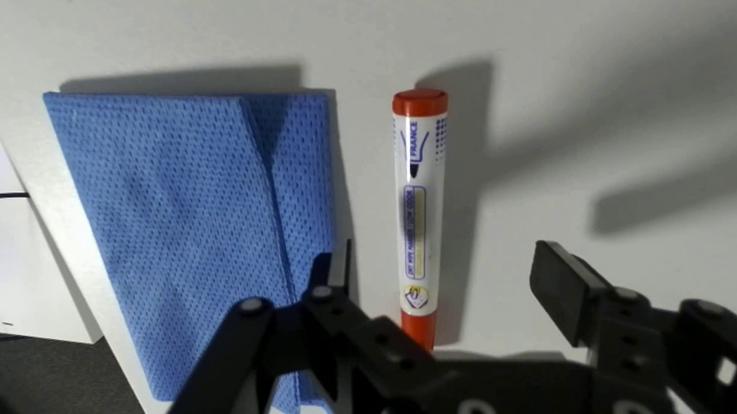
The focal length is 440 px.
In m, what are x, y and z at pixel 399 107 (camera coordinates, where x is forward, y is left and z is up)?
(0.160, -0.011, 0.036)

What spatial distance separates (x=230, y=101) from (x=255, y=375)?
11.5 cm

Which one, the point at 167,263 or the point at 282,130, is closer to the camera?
the point at 282,130

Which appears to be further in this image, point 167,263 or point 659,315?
point 167,263

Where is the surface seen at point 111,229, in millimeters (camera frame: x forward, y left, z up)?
(226, 131, -12)

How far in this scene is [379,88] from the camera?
17.9 cm

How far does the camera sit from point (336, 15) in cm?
17.0

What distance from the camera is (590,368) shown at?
0.096 m

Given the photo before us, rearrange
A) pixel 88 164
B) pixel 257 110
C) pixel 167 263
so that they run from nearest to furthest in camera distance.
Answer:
1. pixel 257 110
2. pixel 88 164
3. pixel 167 263

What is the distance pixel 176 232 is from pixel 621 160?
0.665 feet

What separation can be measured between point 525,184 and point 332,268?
0.311 ft

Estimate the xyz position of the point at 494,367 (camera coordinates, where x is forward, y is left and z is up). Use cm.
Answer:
(9.8, -2.8, -3.6)

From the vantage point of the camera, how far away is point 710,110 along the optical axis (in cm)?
15.8

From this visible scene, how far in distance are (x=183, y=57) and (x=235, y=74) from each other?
2.4cm

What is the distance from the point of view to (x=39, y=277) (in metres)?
0.511

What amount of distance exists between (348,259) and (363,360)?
0.174ft

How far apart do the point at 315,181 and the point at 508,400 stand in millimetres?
132

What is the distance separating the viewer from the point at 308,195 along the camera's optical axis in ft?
0.653

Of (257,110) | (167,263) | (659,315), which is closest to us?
(659,315)

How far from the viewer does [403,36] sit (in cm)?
16.8

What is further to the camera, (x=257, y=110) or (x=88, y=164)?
(x=88, y=164)

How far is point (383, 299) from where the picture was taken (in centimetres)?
22.6

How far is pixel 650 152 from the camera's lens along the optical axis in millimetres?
168
